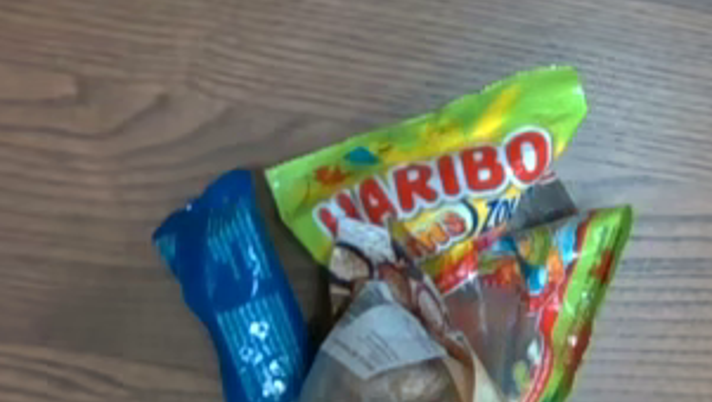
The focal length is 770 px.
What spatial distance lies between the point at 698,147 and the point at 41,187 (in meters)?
0.304

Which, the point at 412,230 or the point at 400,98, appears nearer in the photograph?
the point at 412,230

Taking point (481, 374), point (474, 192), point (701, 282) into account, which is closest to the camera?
point (481, 374)

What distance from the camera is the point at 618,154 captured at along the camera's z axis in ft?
1.166

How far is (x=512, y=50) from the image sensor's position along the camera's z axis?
1.184 ft

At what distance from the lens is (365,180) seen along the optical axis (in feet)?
1.048

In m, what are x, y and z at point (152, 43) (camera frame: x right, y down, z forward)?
(-0.088, -0.070, 0.374)

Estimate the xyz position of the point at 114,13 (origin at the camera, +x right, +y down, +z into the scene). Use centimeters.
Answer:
(-10.4, -8.3, 37.6)

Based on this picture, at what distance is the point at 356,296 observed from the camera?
0.313m

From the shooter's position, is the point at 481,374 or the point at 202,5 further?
the point at 202,5

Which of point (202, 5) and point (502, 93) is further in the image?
point (202, 5)

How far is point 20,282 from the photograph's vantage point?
0.376m

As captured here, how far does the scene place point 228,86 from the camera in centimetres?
37.1

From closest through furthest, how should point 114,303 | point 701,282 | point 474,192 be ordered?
point 474,192 < point 701,282 < point 114,303

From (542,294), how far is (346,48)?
146mm

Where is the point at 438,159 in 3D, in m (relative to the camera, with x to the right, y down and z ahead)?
(0.035, -0.017, 0.319)

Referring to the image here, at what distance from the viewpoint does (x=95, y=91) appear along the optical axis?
1.233 ft

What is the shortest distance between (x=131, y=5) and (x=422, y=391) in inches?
8.75

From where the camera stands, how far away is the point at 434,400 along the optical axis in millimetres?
271

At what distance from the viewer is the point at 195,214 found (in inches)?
13.00

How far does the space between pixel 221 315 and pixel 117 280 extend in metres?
0.073

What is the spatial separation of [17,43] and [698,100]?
1.026 feet

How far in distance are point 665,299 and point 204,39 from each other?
247 mm
